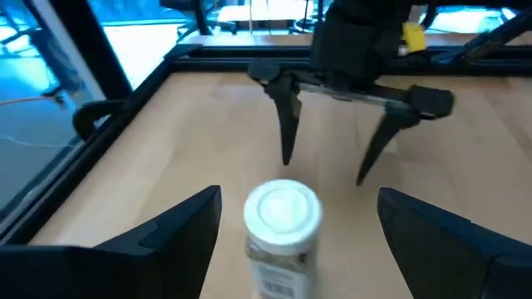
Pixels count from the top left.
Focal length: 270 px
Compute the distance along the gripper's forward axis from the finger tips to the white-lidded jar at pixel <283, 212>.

Around 3.7 cm to go.

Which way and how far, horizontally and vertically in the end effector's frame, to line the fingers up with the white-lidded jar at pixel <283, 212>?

It's 0.1 cm left and 3.0 cm down in the gripper's frame.

